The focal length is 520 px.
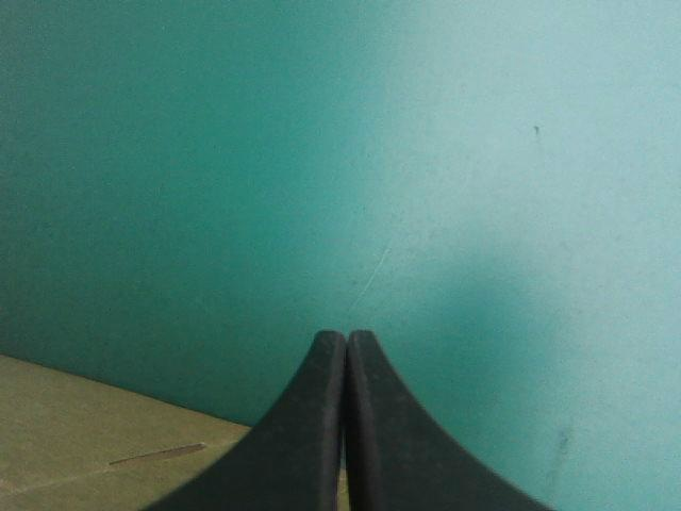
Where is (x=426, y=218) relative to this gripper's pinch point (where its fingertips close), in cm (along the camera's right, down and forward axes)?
(4.3, -3.8, 14.6)

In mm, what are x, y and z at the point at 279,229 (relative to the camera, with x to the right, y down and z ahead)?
(-33, -1, 290)

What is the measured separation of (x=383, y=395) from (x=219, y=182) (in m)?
0.231

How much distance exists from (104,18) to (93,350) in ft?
0.659

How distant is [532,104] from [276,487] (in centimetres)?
23.8

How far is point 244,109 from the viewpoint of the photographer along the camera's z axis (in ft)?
0.980

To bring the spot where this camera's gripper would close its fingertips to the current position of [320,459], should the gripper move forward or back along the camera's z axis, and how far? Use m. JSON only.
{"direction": "back", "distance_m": 0.052}

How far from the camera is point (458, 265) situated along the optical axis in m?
0.263

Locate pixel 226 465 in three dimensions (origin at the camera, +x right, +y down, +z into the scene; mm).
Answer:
(-15, 30, 69)

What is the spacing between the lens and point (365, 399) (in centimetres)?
8.9

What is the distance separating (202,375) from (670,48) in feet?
0.936

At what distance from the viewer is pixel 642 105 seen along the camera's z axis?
24.4 cm

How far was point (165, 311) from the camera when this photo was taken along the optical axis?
30.2cm

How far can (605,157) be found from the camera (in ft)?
0.810

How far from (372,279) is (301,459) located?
0.674 ft

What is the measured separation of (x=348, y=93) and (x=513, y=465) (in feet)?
0.669

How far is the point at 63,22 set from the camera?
1.090 feet

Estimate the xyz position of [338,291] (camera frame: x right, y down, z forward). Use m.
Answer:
(0.000, 0.032, 0.279)

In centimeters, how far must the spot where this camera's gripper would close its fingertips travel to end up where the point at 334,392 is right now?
3.2

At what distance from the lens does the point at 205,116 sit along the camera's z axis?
0.997ft

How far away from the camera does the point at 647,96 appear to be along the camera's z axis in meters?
0.244

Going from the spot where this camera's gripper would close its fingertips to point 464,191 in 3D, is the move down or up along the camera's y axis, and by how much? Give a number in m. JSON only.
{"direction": "up", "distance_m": 0.052}
